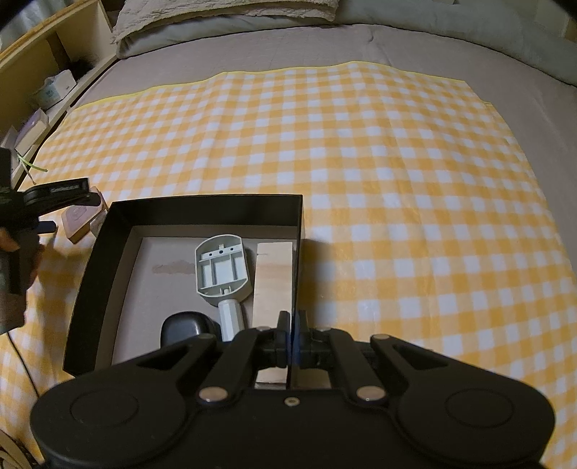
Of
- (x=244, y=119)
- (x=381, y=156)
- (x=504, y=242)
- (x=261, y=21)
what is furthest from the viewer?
(x=261, y=21)

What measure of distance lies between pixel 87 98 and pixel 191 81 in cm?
35.0

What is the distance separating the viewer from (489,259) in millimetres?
235

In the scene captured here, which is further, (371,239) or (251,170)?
(251,170)

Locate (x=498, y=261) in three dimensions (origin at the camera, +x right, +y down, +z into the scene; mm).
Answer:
(224, 12, 233)

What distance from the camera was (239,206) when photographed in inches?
9.05

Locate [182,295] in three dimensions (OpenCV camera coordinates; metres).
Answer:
(-0.110, 0.044, 0.246)

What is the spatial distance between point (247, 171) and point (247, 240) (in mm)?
104

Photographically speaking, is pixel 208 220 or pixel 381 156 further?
pixel 381 156

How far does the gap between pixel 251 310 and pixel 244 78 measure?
43.0 centimetres

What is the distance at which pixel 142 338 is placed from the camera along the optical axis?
0.227 metres

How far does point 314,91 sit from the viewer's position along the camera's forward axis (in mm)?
386

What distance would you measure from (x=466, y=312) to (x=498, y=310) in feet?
0.142

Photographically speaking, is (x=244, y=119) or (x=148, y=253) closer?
(x=148, y=253)

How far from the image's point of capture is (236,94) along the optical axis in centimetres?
40.4

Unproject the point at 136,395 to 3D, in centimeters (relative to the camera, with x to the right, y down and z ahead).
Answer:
(-3.7, 3.4, 4.8)

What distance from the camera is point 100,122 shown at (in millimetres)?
414

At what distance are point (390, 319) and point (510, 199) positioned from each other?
0.246 metres

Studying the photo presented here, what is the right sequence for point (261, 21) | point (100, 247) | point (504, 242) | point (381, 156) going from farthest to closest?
1. point (261, 21)
2. point (381, 156)
3. point (504, 242)
4. point (100, 247)

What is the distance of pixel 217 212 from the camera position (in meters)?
0.238

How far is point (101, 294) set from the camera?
8.40 inches

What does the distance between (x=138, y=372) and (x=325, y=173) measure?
28.5 centimetres

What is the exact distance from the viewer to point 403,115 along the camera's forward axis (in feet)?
1.115
